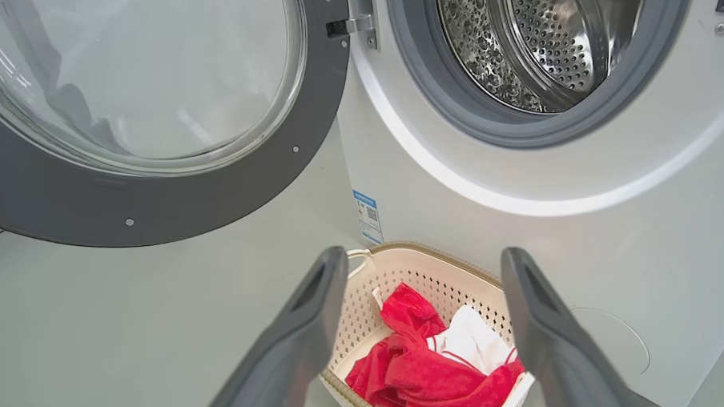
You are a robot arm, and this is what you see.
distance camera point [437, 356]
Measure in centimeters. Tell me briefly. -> The depth at point [437, 356] is 44.9 centimetres.
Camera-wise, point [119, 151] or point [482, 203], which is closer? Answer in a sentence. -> Checking point [119, 151] against point [482, 203], the one with less depth is point [119, 151].
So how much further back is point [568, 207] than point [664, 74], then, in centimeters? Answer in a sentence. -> Point [568, 207] is farther from the camera than point [664, 74] by 10.4 centimetres.
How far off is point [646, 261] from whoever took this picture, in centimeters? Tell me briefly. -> The range from the camera to point [646, 261] is 37.2 centimetres.
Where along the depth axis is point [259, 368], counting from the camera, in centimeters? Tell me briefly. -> Point [259, 368] is at a depth of 7.4 centimetres.
